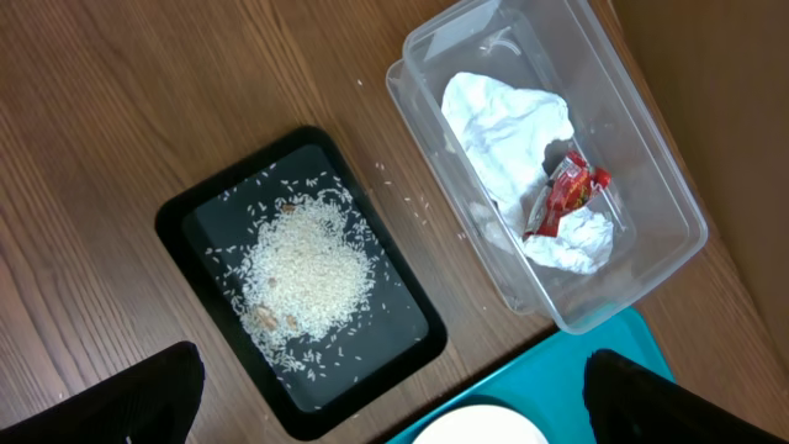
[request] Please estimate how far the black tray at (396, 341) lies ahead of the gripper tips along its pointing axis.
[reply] Approximately 0.268 metres.
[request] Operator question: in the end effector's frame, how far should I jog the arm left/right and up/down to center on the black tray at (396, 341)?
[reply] Left: 0.001 metres, down: 0.237 metres.
